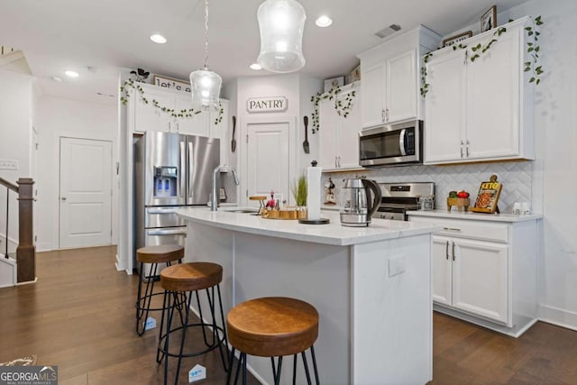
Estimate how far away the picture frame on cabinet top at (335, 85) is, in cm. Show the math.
Edge pixels: (323, 86), (344, 81)
True size ≈ 32.0 cm
Size in the image = √((344 - 323)² + (86 - 81)²) = 22 px
Focal length ≈ 310 px
Distance from the camera = focal length × true size / size in the image = 310 × 32.0 / 22 = 450.9 cm
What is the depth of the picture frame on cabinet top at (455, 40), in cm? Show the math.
Edge pixels: (442, 44), (472, 32)
True size ≈ 32.9 cm
Size in the image = √((472 - 442)² + (44 - 32)²) = 32 px
Distance from the camera = focal length × true size / size in the image = 310 × 32.9 / 32 = 318.7 cm
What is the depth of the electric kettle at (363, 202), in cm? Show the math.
Edge pixels: (360, 177), (360, 227)
True size ≈ 25.7 cm
Size in the image = 227 - 177 = 50 px
Distance from the camera = focal length × true size / size in the image = 310 × 25.7 / 50 = 159.3 cm
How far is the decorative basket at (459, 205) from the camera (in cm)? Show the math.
Edge pixels: (447, 204), (469, 204)
True size ≈ 21.8 cm
Size in the image = 469 - 447 = 22 px
Distance from the camera = focal length × true size / size in the image = 310 × 21.8 / 22 = 307.2 cm
